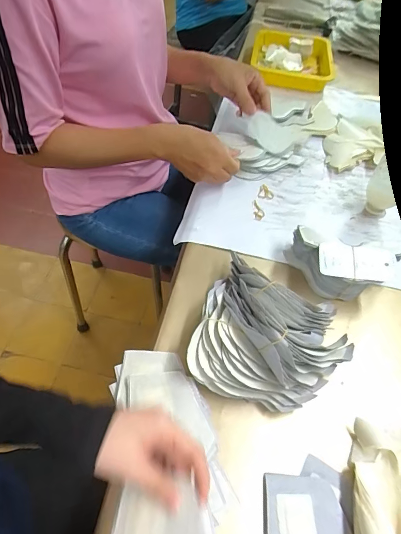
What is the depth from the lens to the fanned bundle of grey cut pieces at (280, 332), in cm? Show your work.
Opposite edges: (211, 286), (349, 361)
Real span across the line of sight ≈ 19.4 cm
Apparent span = √((349 - 211)² + (361 - 286)²) = 157 px
Focal length ≈ 360 px
Distance from the camera = focal length × real span / apparent span = 360 × 19.4 / 157 = 44.5 cm
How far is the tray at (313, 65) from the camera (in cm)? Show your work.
Opposite edges: (250, 57), (334, 71)
Real span across the line of sight ≈ 20.5 cm
Apparent span = √((334 - 250)² + (71 - 57)²) = 85 px
Distance from the camera = focal length × real span / apparent span = 360 × 20.5 / 85 = 86.8 cm
